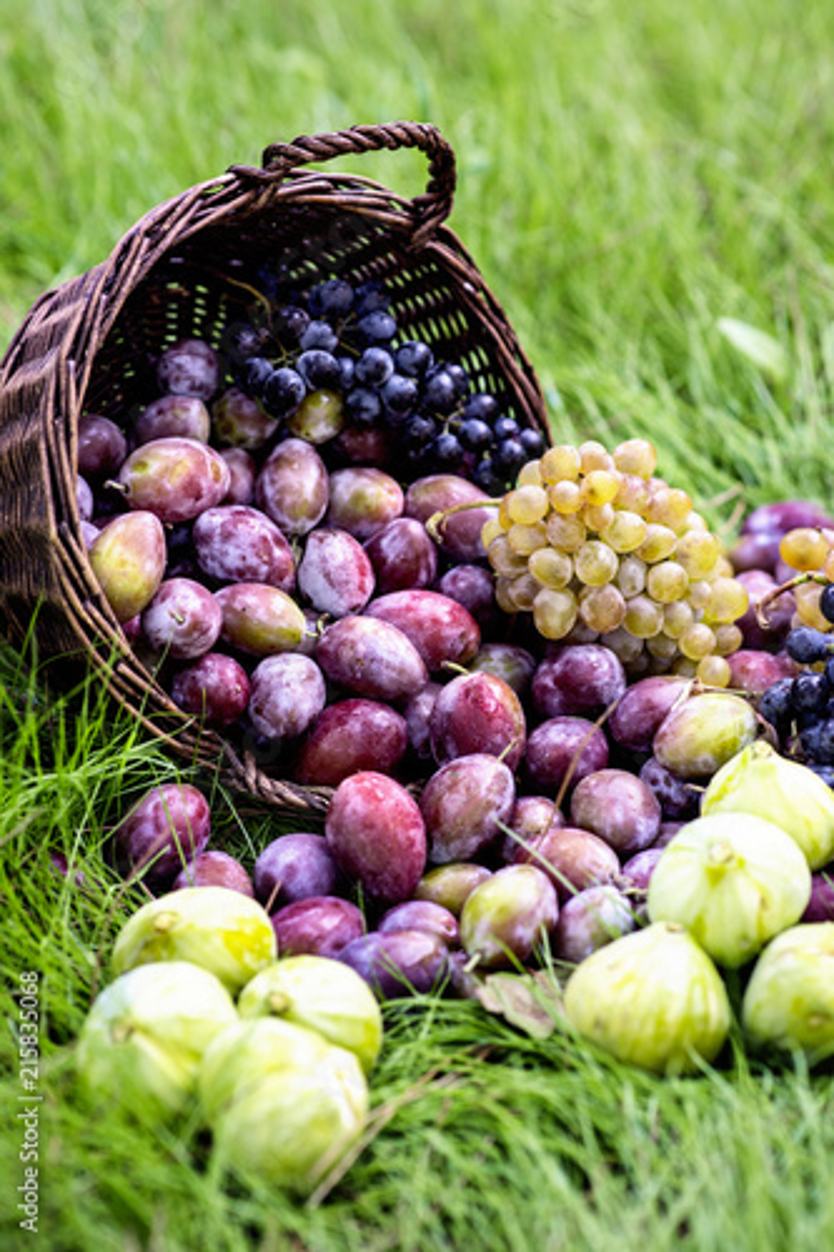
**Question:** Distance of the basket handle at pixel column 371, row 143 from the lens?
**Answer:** 58.1 centimetres.

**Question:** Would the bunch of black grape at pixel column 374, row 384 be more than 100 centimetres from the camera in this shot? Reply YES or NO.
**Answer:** NO.

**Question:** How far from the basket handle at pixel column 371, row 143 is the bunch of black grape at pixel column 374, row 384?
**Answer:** 8.9 centimetres.

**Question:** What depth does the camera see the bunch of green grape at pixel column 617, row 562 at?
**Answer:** 60.3 centimetres.

